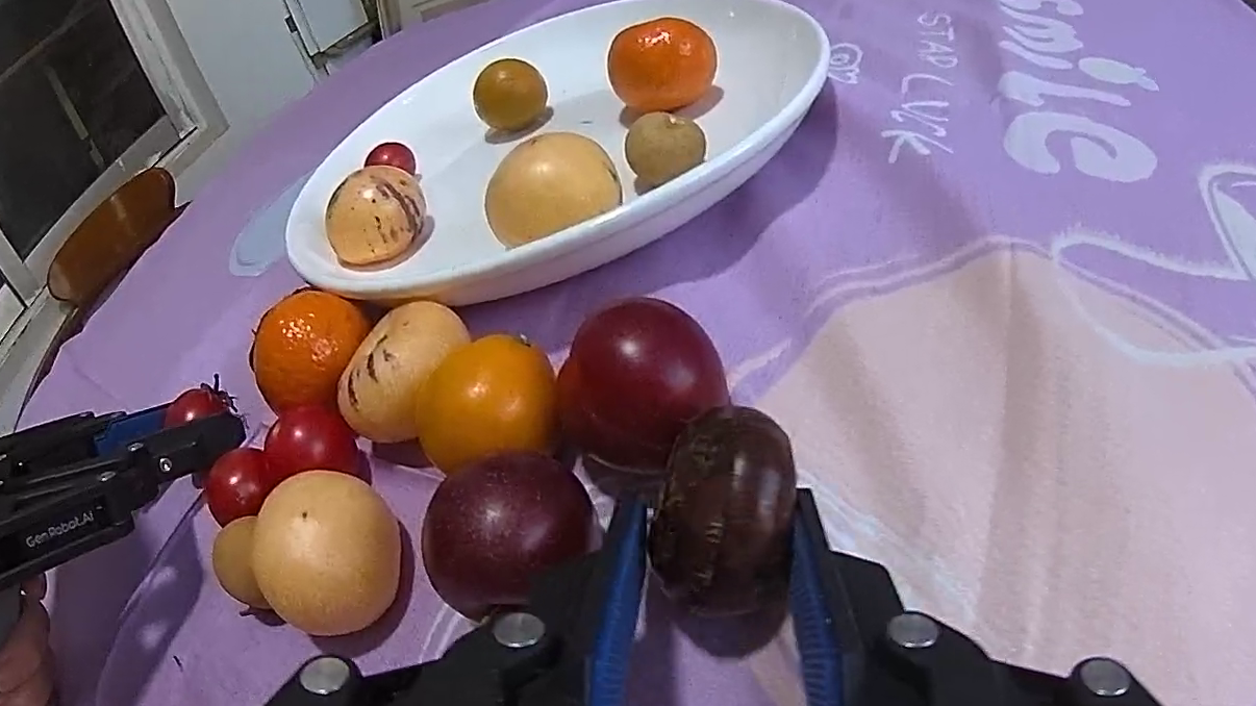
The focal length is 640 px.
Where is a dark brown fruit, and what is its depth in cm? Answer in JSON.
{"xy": [723, 511], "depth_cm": 10.9}
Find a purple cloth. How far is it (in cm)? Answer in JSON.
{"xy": [1087, 397], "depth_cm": 14.1}
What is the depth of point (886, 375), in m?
0.162
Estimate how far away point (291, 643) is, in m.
0.141
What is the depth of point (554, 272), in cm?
18.6
